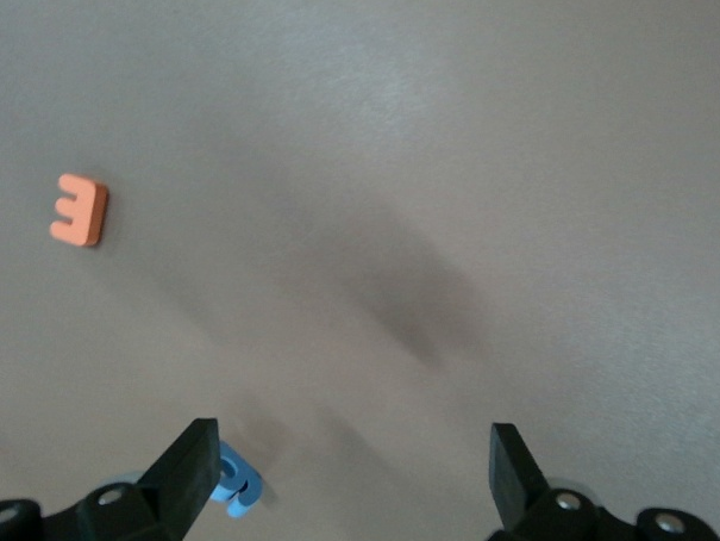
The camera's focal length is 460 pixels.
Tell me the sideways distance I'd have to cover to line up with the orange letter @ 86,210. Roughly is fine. Left by 0.13 meters
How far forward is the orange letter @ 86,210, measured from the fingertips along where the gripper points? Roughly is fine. About 0.06 meters
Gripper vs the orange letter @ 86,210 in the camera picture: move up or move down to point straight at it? Up
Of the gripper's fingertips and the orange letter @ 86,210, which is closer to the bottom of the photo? The gripper's fingertips
